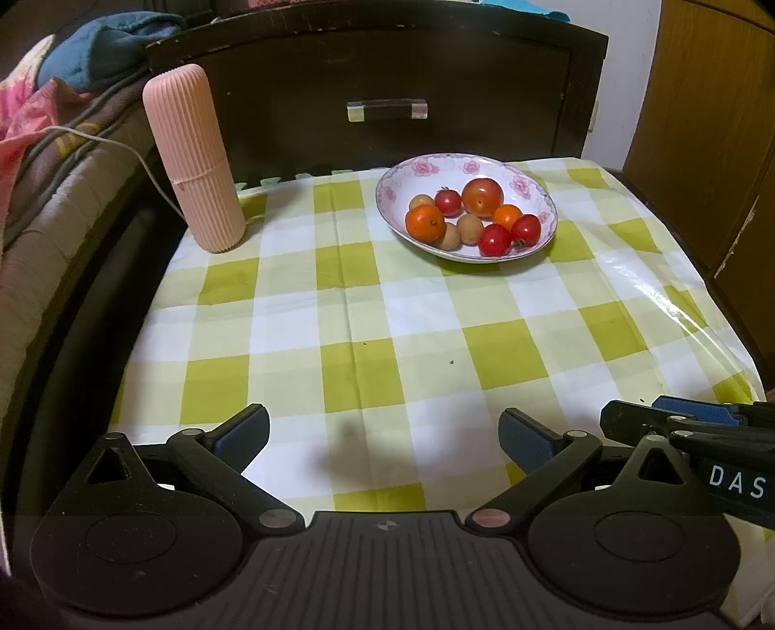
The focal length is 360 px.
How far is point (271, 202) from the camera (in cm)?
39.3
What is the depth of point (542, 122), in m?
0.387
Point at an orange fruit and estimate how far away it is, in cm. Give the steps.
Position in the image: (426, 226)
Edges: (407, 232), (443, 215)
Span in pixels = √((443 - 407)² + (232 - 215)²) = 40 px
Physical span ≈ 3.5 cm
Depth = focal length · physical span / span in pixels = 360 · 3.5 / 40 = 31.5 cm
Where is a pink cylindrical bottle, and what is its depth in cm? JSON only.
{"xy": [176, 99], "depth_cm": 20.7}
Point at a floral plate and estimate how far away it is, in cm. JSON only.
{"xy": [426, 173], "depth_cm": 39.0}
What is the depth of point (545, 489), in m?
0.068
